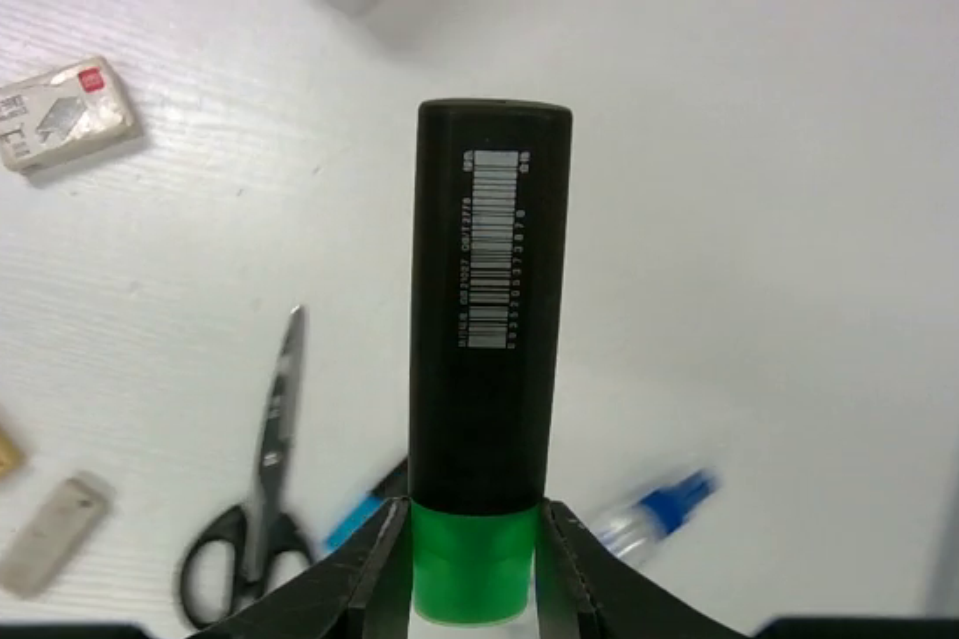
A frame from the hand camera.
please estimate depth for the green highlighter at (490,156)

Around 98mm

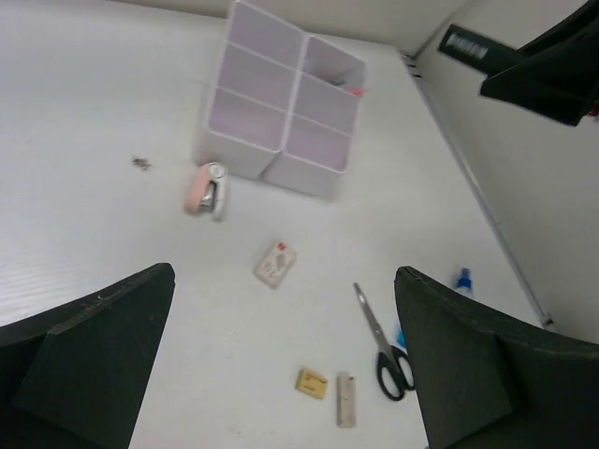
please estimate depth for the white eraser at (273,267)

Around 440mm

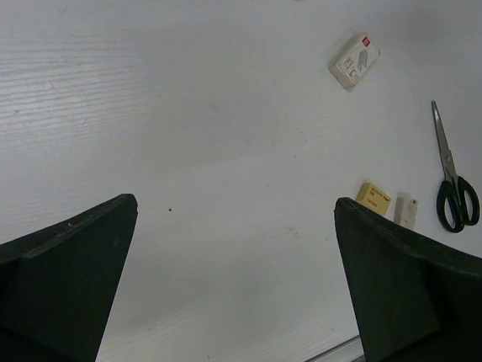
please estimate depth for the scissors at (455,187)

Around 387mm

